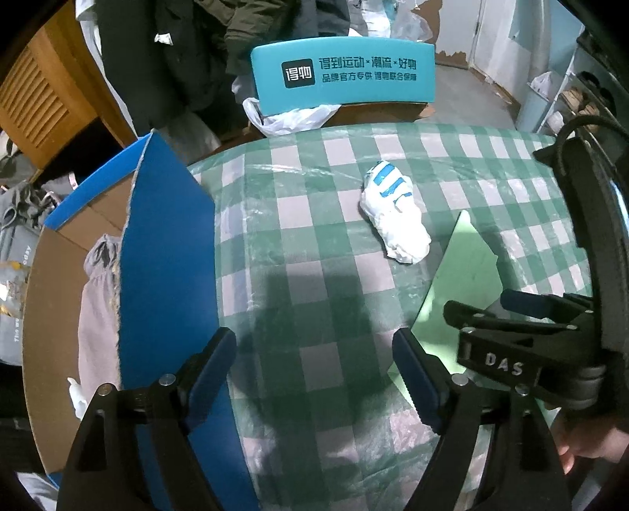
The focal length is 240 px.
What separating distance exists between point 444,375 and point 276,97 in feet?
1.434

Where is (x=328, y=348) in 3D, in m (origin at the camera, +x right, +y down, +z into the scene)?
(0.011, 0.065, 0.179)

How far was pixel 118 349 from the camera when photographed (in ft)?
0.239

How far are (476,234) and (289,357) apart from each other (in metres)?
0.222

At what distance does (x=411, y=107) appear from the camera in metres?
0.396

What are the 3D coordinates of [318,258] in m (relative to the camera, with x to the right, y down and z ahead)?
(0.005, -0.006, 0.207)

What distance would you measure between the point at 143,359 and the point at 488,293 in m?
0.273

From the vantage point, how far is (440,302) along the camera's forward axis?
19.2cm

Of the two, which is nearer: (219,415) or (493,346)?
(493,346)

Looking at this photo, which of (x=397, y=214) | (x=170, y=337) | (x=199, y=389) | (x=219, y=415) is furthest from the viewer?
(x=397, y=214)

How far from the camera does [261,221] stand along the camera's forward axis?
21.5 cm

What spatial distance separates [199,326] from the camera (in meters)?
0.153

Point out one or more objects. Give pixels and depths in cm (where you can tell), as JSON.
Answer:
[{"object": "cardboard box", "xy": [165, 267], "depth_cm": 12.8}, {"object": "wooden louvred cabinet", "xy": [35, 102]}, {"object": "grey garment", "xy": [96, 298]}, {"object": "teal shoe box", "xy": [342, 74], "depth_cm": 31.8}, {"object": "white plastic bag", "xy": [286, 116], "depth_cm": 36.1}]

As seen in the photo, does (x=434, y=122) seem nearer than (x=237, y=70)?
No

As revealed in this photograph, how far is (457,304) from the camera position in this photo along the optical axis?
148 mm

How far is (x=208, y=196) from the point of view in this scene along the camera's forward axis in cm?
22.1

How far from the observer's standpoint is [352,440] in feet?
0.488

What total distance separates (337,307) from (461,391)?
0.133 meters
